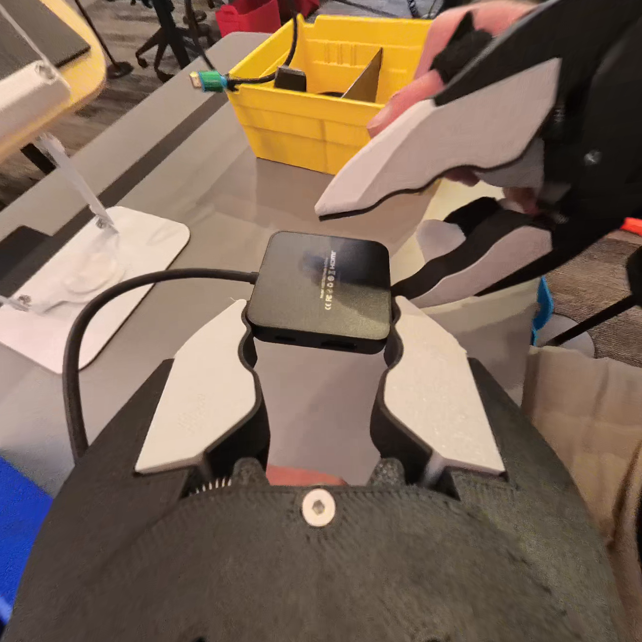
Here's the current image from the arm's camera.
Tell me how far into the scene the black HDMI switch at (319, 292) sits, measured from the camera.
Roughly 4.6in.
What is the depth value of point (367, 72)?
I'd say 15.0in.
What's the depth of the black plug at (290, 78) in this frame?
13.9in, roughly.
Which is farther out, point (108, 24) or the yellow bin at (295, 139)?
I'd go with point (108, 24).
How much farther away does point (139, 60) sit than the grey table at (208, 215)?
Close to 75.1in.
